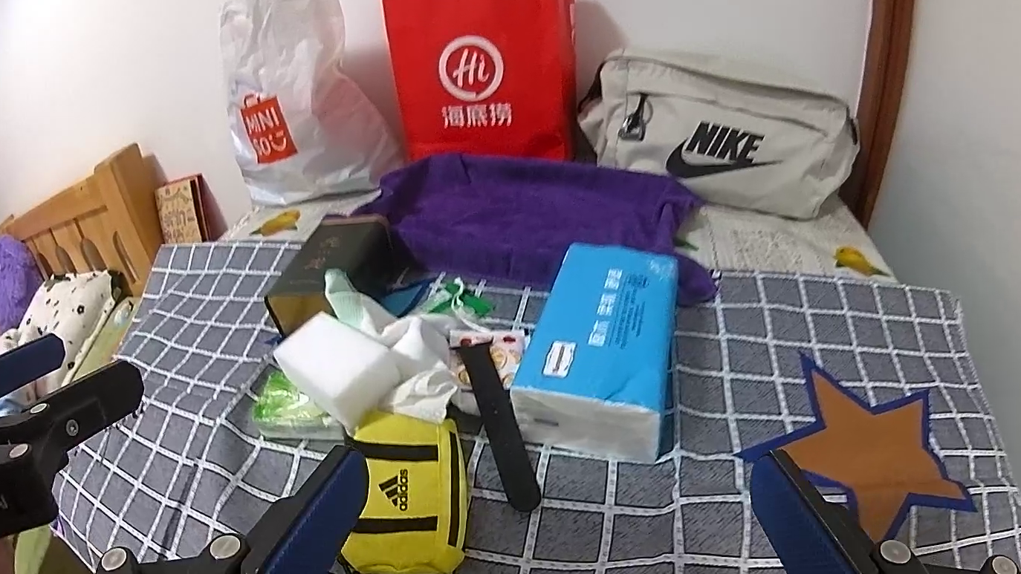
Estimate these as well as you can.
If we keep only the pixel columns to the right of the yellow pouch's center, is the tissue pack's center kept?
Answer: yes
After a horizontal flip of the image, would the yellow pouch sit on the right side of the tissue pack?
Answer: yes
